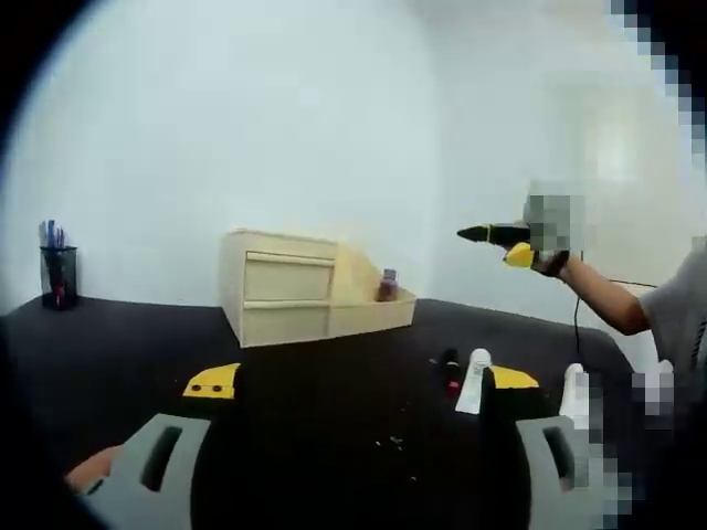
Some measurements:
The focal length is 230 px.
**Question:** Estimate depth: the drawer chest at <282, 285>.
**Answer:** Its depth is about 29.0 centimetres.

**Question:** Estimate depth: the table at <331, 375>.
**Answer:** Its depth is about 23.0 centimetres.

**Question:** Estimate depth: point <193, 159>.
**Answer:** Its depth is about 34.5 centimetres.

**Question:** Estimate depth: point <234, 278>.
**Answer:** Its depth is about 29.2 centimetres.

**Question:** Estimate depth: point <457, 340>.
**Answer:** Its depth is about 37.4 centimetres.

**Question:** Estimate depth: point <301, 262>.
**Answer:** Its depth is about 30.2 centimetres.

